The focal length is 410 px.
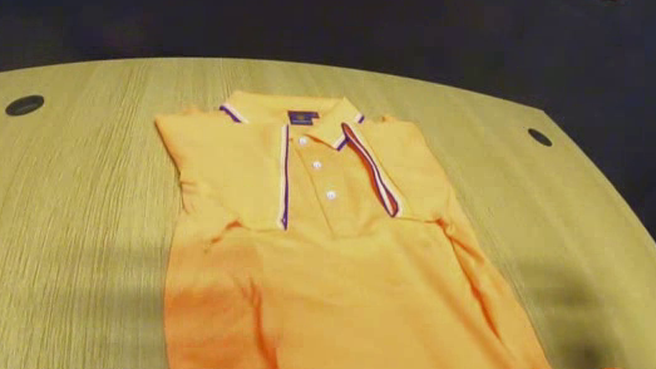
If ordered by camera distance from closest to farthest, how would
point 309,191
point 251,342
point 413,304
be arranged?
point 251,342 < point 413,304 < point 309,191

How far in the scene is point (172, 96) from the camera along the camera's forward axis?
51.2 centimetres

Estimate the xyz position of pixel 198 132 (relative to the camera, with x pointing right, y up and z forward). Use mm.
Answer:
(-143, 71, 437)

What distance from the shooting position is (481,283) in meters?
0.34

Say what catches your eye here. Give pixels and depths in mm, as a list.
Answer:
- light wood-grain tabletop [8,308]: 221 mm

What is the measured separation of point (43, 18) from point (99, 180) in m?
0.39

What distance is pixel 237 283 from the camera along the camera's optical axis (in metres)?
0.29

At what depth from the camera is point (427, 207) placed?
41.4 centimetres

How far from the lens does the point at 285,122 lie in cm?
48.5

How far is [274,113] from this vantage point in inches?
19.59

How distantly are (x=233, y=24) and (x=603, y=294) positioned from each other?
673mm

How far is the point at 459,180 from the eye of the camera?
0.49m

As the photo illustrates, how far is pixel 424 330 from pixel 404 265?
2.87 inches

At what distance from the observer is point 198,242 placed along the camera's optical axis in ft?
1.03

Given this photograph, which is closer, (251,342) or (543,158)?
(251,342)

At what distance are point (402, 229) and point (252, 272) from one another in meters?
0.16

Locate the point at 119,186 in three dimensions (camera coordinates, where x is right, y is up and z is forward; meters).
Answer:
(-0.200, 0.006, 0.354)

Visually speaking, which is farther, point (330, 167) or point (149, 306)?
point (330, 167)
